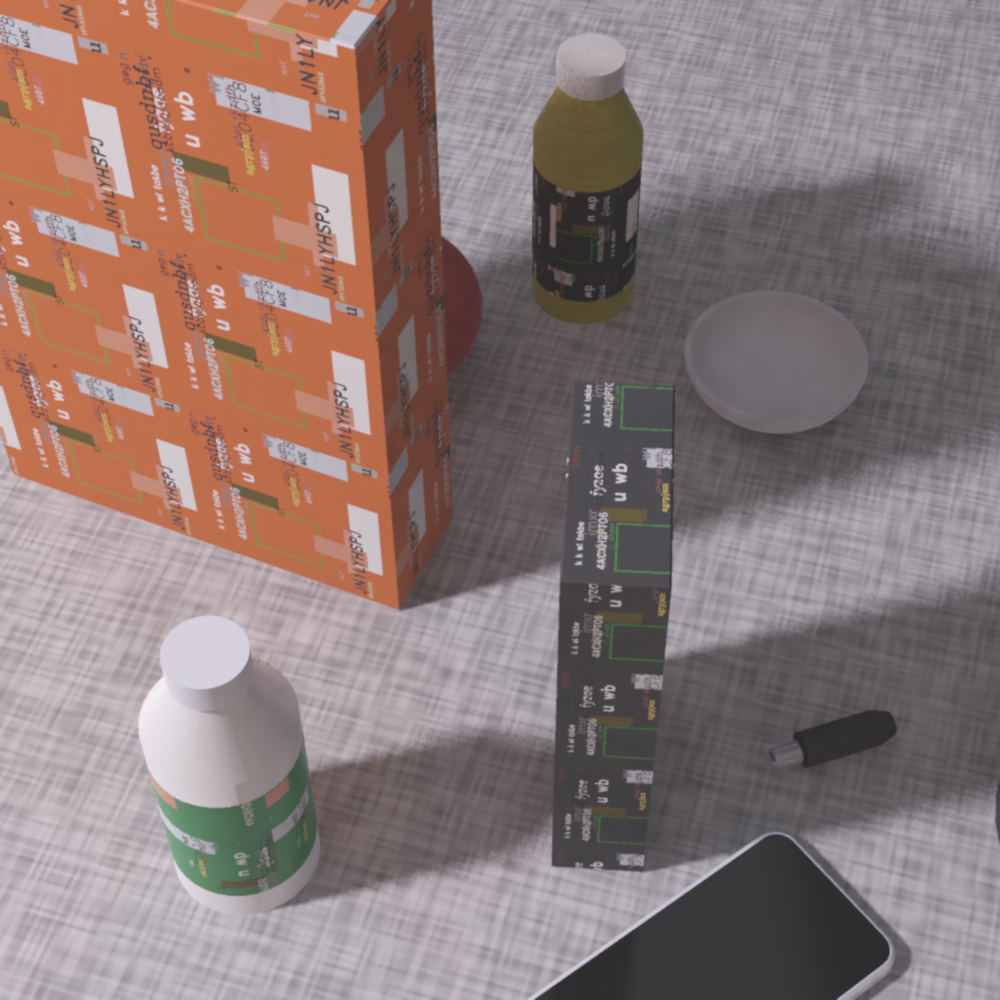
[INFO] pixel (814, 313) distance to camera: 902 mm
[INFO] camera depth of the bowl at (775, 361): 905 mm
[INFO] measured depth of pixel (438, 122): 1024 mm
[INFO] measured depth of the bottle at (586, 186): 860 mm
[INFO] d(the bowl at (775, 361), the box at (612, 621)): 322 mm
